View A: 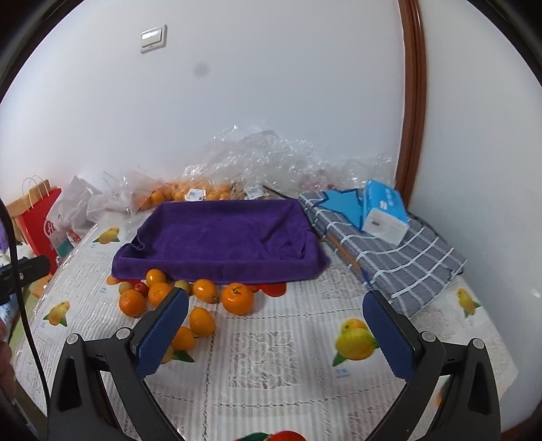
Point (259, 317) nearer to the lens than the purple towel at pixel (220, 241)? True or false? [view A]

True

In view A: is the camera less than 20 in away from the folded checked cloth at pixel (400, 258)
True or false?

True

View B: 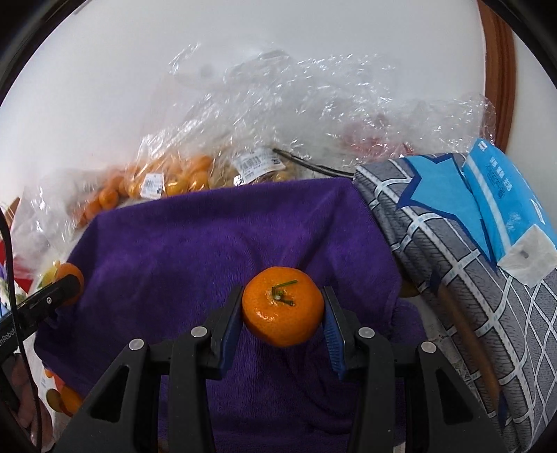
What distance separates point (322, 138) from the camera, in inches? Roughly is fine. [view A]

22 in

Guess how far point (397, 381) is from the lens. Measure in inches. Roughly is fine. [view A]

6 in

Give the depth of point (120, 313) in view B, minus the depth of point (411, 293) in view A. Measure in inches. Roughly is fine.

-4 in

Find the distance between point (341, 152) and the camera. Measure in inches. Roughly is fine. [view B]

9 in

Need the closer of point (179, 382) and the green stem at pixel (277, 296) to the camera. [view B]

Point (179, 382)

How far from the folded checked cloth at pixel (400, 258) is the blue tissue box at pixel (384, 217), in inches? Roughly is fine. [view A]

3 in

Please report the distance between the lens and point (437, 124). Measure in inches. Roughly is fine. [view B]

10 in

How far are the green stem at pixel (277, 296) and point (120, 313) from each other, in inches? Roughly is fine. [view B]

6 in

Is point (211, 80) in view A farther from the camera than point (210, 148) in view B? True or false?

True

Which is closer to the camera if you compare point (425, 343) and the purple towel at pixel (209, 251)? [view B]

Point (425, 343)

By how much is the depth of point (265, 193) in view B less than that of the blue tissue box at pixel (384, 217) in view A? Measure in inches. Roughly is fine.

6 in

